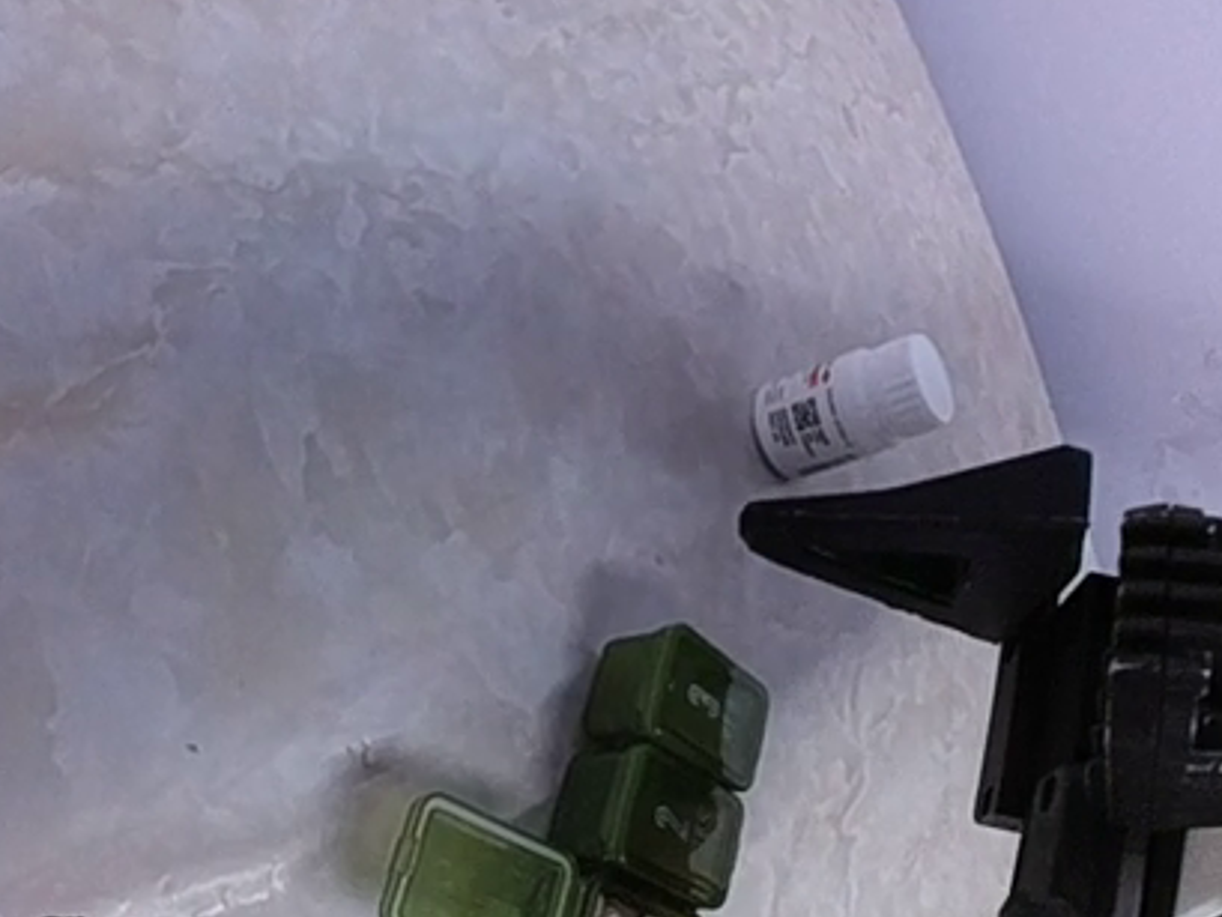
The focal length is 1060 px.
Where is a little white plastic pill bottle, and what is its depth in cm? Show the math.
Location: (850, 404)
Opposite edges: (755, 444), (945, 371)
Size in pixels = sqrt((945 - 755)**2 + (444 - 371)**2) = 204 px
Actual size ~ 6.4 cm
Distance = focal length * actual size / size in pixels = 1060 * 6.4 / 204 = 33.3 cm
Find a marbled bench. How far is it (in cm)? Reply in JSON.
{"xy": [174, 189], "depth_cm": 20.2}
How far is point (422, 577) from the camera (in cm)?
22.2
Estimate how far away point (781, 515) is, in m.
0.234
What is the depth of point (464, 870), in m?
0.187
